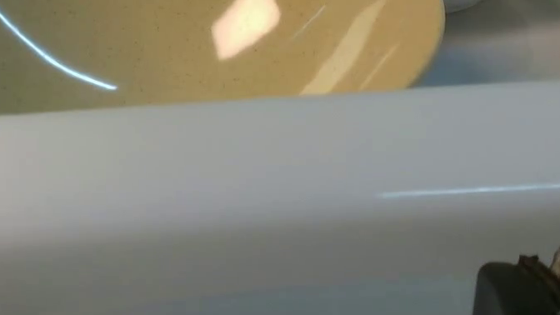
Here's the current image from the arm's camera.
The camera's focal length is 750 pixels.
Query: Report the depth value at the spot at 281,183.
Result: The spot at 281,183 sits about 13.4 cm away.
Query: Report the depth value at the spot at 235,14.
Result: The spot at 235,14 sits about 38.1 cm away.
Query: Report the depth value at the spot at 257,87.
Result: The spot at 257,87 sits about 36.2 cm away.
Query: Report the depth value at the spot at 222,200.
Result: The spot at 222,200 sits about 13.2 cm away.
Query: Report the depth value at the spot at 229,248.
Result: The spot at 229,248 sits about 13.5 cm away.
